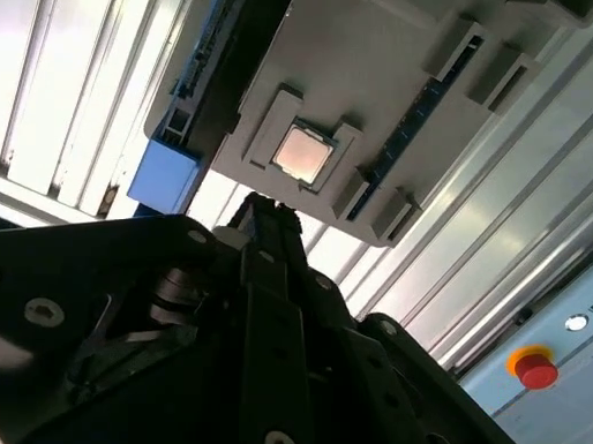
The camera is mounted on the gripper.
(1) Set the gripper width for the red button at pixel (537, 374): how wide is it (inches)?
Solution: Around 1.1 in across.
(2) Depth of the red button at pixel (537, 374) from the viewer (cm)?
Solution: The depth is 37.2 cm.
